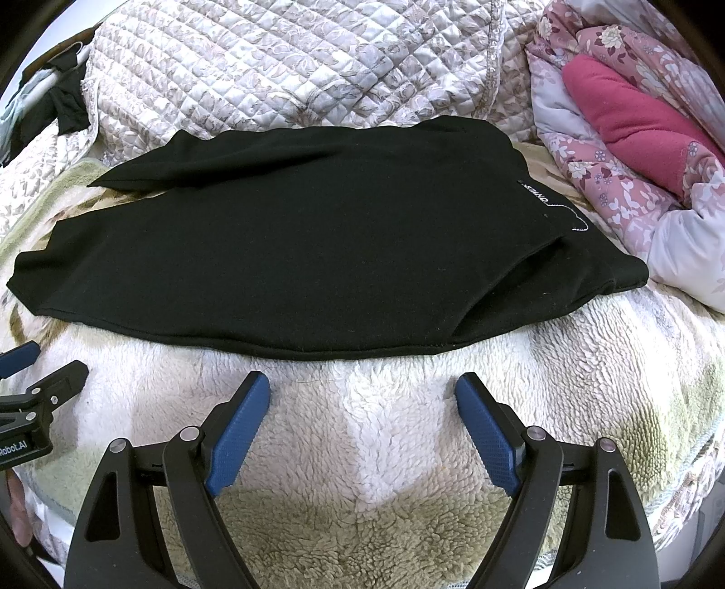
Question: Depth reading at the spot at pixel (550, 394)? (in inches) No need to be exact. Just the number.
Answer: 4

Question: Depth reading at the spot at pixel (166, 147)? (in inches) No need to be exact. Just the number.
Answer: 12

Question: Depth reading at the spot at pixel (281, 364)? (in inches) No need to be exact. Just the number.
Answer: 5

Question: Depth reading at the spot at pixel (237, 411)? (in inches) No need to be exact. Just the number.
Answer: 3

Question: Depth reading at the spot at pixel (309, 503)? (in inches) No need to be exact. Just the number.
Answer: 3

